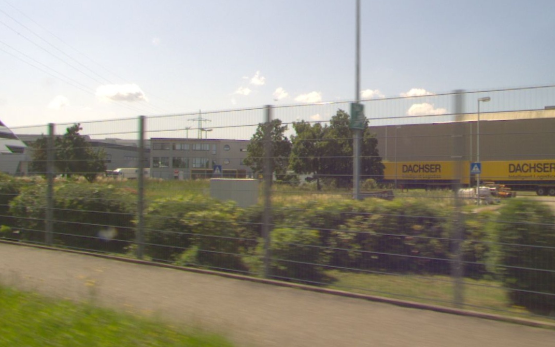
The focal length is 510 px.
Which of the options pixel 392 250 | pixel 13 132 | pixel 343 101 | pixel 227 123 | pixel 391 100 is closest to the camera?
pixel 391 100

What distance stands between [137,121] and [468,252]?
5547mm

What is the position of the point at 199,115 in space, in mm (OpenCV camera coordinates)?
(-1046, -780, 7290)

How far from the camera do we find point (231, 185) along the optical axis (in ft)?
64.1

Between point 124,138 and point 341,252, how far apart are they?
4.01m

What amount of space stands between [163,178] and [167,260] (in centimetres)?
262

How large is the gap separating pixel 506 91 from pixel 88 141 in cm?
682

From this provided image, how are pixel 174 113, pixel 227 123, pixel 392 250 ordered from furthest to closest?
pixel 392 250 > pixel 174 113 > pixel 227 123

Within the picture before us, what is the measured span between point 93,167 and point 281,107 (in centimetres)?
403

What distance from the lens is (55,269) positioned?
25.4 ft

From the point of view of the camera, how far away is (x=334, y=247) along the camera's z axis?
903 cm

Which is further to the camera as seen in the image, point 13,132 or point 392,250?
point 13,132

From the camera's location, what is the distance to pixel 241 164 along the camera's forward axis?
6.62m

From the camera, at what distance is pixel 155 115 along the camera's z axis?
783cm

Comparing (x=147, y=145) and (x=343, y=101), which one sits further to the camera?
(x=147, y=145)

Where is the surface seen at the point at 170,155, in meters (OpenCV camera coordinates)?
(-1.47, -0.26, 7.57)

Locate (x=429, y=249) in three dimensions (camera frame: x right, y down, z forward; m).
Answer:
(2.51, 1.22, 8.16)

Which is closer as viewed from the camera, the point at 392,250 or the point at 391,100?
the point at 391,100

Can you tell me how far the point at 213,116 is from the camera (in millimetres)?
7108

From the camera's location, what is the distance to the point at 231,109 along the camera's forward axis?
6.88 meters

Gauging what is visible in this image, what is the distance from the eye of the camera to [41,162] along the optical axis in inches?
391

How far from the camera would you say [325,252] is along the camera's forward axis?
30.5ft

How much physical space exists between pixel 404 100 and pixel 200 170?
3145mm
